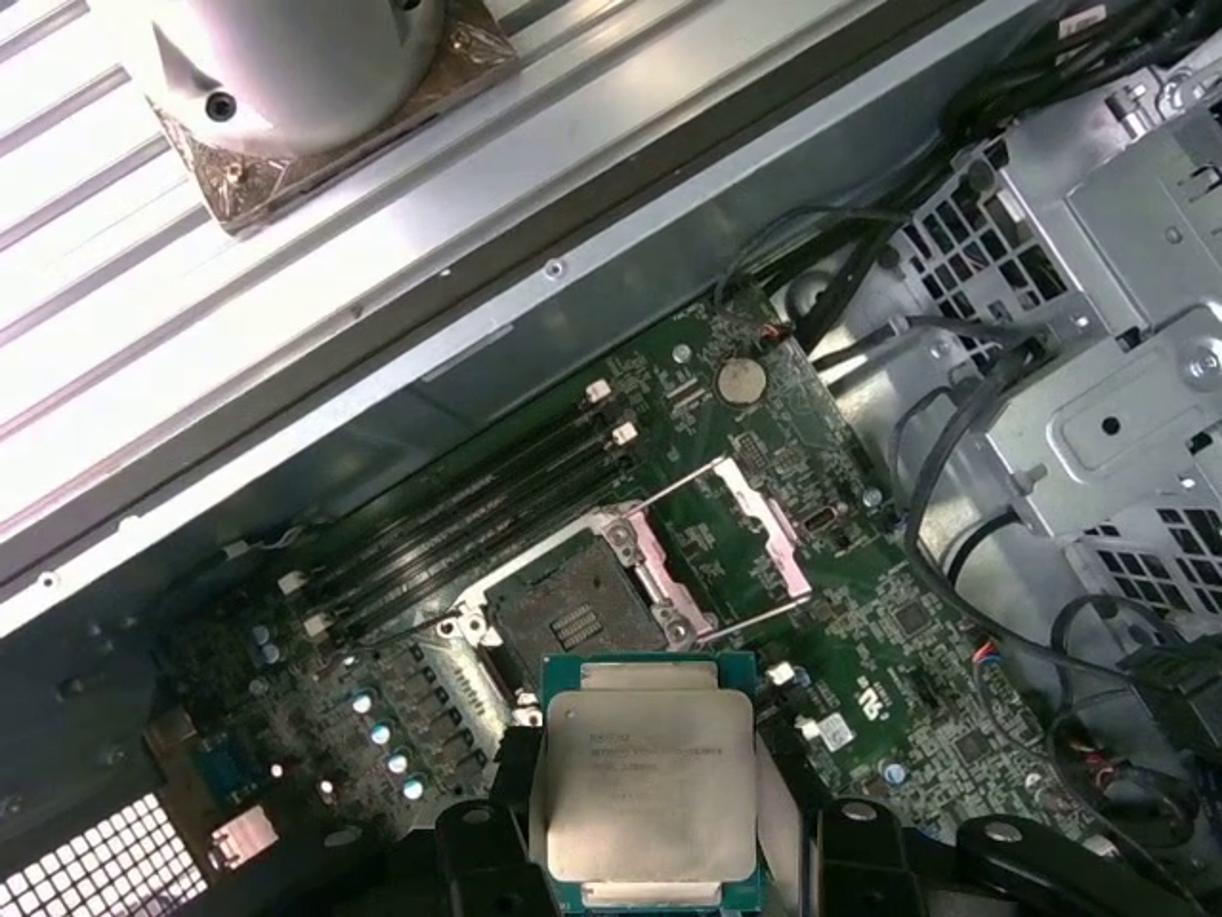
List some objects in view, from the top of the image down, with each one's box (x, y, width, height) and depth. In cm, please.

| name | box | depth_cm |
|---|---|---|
| black cable | [712, 203, 199, 108] | 30.8 |
| green computer motherboard | [164, 294, 922, 545] | 32.1 |
| black cable | [813, 315, 218, 58] | 27.7 |
| black cable | [947, 508, 73, 78] | 32.2 |
| black cable | [1050, 594, 134, 113] | 30.3 |
| black cable | [1113, 762, 88, 88] | 29.7 |

